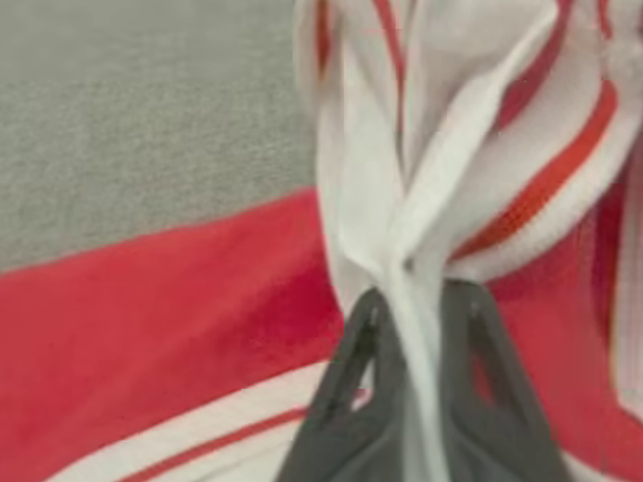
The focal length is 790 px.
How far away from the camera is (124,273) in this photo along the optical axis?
18.5 cm

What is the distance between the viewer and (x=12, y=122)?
248 mm

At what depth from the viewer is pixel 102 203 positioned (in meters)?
0.208

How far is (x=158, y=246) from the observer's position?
0.188m

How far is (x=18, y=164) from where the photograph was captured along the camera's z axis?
0.761 ft

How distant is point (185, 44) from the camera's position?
24.4cm

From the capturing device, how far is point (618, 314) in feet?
0.433

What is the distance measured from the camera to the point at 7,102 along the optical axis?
0.257 metres
